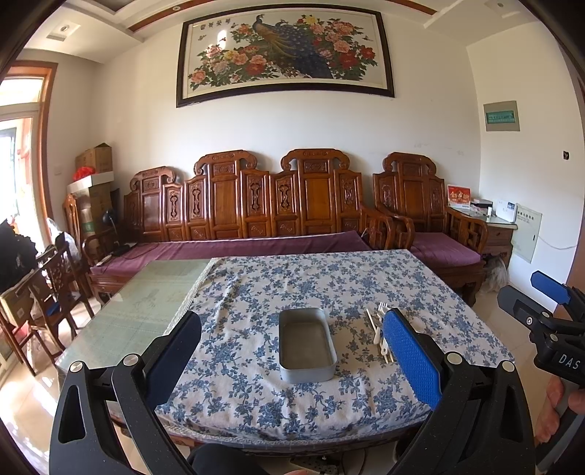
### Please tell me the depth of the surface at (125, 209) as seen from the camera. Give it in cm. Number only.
167.5

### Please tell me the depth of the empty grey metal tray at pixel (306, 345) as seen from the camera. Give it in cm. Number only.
53.4

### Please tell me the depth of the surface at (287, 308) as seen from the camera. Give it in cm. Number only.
69.2

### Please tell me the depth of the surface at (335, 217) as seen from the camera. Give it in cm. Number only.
168.0

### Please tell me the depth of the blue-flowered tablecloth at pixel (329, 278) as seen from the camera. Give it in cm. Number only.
85.4

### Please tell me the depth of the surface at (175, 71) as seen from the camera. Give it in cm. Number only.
132.3

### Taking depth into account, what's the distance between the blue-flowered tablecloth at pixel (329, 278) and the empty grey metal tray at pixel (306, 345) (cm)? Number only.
36.2

